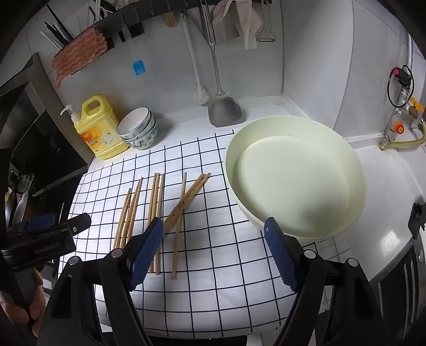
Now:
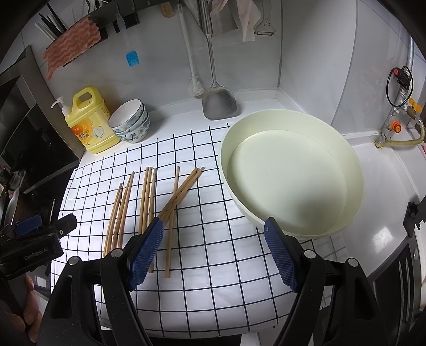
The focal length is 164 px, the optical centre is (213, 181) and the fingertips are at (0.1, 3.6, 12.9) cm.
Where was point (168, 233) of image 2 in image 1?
[175, 236]
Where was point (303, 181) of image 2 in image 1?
[307, 185]
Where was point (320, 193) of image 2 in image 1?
[324, 197]
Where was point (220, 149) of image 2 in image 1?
[225, 155]
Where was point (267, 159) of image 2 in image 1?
[271, 164]
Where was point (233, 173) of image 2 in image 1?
[238, 178]
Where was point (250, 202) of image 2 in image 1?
[254, 206]
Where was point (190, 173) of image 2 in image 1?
[197, 179]
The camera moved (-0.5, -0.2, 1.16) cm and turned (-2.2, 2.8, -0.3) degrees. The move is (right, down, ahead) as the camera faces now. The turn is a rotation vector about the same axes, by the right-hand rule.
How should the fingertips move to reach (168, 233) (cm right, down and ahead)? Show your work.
Match in image 1: (175, 236)
Lens distortion: small
Without the rotation = (175, 236) rotated by (2.2, -2.8, 0.3) degrees = (167, 230)
Shift in y = 230 - 233 = -3 px, too small to triangulate
Estimated depth ≈ 28.8 cm
Right of the camera ≈ -8.4 cm
Down from the camera ≈ 9.8 cm
Offset = (right, down, depth) - fingertips = (-8.4, 9.8, 28.8) - (0.1, 3.6, 12.9) = (-8.5, 6.2, 15.9) cm
Between the fingers? no
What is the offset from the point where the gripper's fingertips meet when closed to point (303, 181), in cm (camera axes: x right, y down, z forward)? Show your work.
Match in image 1: (307, 185)
Lens distortion: too large to triangulate
Estimated depth ≈ 29.1 cm
Right of the camera ≈ 17.9 cm
Down from the camera ≈ 0.1 cm
Offset = (right, down, depth) - fingertips = (17.9, 0.1, 29.1) - (0.1, 3.6, 12.9) = (17.8, -3.5, 16.2) cm
Between the fingers? no
